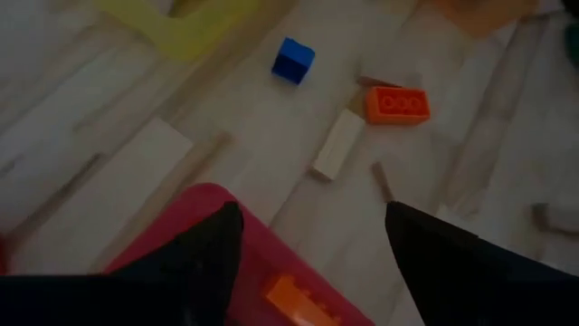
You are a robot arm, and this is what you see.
If you average the pixel positions of the orange two-stud brick at (396, 104) and the small blue cube at (293, 60), is the result to the left or right of the orange two-stud brick at (396, 104)?
left
If the image were mistakenly rotated 180 degrees, which side of centre would the orange two-stud brick at (396, 104) land on, right or left?
left
